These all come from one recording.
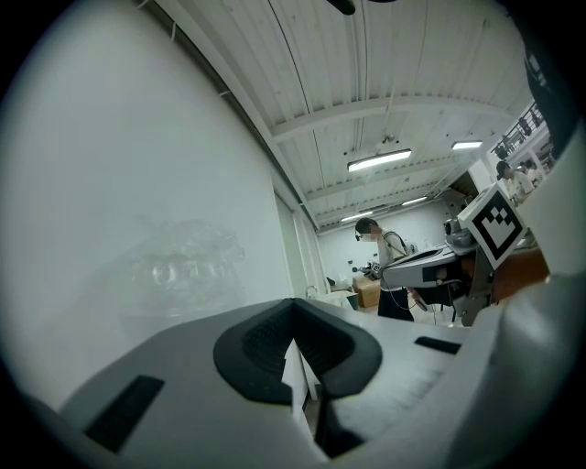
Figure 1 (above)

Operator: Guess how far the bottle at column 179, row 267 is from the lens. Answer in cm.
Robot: 17
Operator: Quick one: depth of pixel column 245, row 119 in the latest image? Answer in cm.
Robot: 125
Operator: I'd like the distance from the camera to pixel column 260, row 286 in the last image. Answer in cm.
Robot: 77
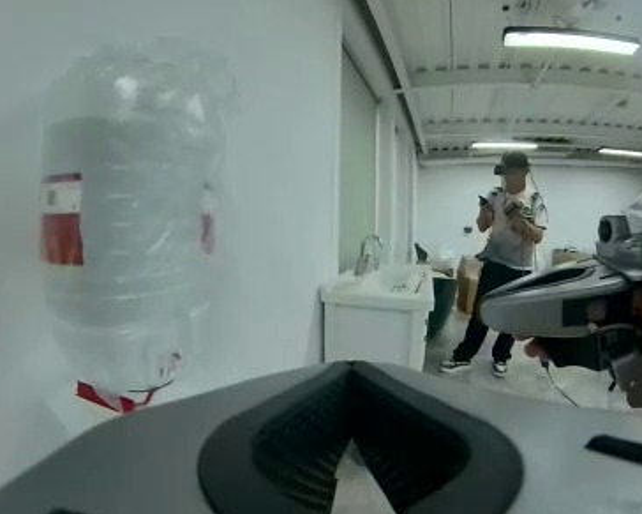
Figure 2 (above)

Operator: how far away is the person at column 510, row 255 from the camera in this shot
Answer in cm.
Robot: 154
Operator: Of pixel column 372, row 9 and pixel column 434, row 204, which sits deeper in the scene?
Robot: pixel column 434, row 204
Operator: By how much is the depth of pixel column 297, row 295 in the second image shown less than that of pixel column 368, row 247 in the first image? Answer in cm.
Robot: 352
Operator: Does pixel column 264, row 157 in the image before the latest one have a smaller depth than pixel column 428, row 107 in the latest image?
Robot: Yes.
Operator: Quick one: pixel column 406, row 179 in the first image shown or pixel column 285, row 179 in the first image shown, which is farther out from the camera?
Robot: pixel column 406, row 179 in the first image shown
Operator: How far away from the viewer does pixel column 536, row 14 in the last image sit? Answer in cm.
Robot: 120
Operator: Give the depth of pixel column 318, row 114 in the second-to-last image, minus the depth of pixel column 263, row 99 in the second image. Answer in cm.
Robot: 51
